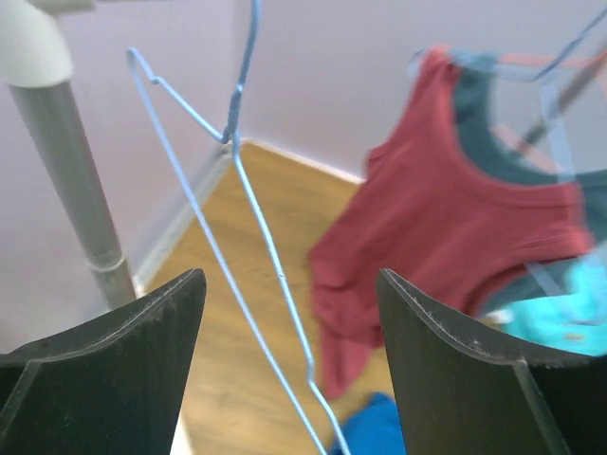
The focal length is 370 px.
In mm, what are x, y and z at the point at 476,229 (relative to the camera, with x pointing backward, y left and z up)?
(-424, -196, 3)

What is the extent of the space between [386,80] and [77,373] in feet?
2.357

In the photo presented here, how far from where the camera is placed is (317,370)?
60.0 centimetres

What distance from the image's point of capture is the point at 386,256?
0.578m

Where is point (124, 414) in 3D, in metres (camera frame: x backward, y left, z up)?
(-0.085, 0.042, -0.042)

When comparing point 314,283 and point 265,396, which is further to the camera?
point 314,283

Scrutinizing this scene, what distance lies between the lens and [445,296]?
0.458 meters

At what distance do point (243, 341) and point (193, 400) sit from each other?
0.369 ft

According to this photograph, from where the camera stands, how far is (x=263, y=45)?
711 millimetres

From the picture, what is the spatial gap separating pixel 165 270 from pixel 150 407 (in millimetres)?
585

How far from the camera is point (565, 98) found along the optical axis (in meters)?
0.459

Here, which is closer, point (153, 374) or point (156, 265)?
point (153, 374)

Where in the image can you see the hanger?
(278,275)

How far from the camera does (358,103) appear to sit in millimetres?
740

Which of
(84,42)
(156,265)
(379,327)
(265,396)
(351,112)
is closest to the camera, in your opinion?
(84,42)

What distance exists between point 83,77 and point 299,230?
455 mm

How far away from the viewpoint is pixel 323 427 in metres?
0.553

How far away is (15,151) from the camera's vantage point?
343 millimetres
